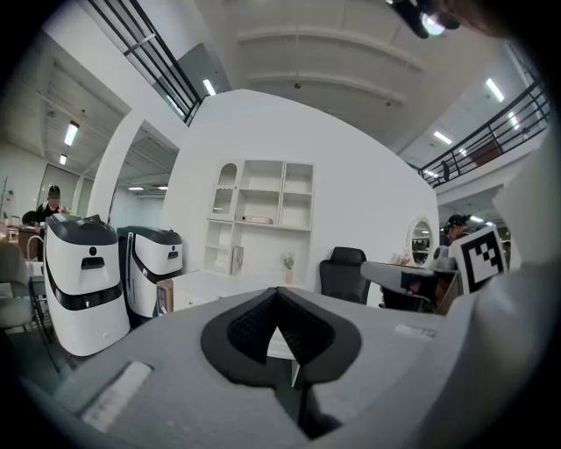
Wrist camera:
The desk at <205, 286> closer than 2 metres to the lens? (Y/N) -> Y
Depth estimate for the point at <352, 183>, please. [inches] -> approx. 55.0 inches
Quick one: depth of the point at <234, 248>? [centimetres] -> approx. 120.8 centimetres
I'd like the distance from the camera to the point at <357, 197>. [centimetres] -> approx. 137.3 centimetres
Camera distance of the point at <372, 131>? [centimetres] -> approx. 281.9 centimetres
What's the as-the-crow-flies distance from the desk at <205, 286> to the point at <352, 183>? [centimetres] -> approx. 175.1 centimetres
